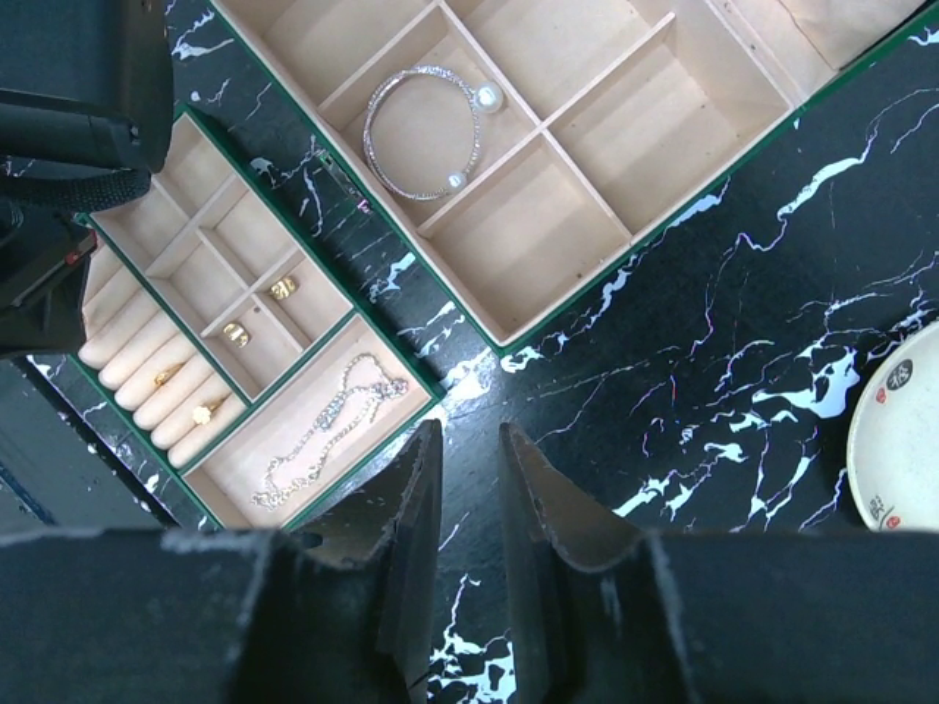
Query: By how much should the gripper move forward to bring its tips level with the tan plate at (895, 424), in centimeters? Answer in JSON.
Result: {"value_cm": 8.7}
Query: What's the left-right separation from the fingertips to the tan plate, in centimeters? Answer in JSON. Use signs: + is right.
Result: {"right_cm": 22.8}
